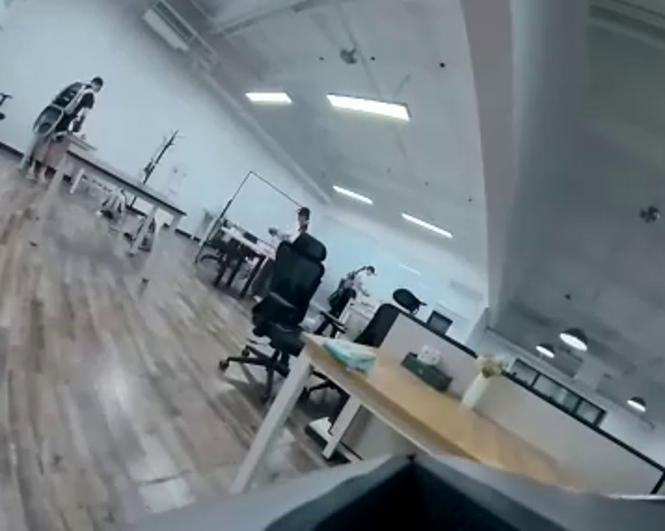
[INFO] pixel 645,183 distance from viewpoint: 176 cm
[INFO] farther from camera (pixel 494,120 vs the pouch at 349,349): pixel 494,120
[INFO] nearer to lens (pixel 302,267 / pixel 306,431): pixel 306,431
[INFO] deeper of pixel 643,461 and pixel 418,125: pixel 418,125
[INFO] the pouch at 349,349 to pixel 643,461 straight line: 160 cm
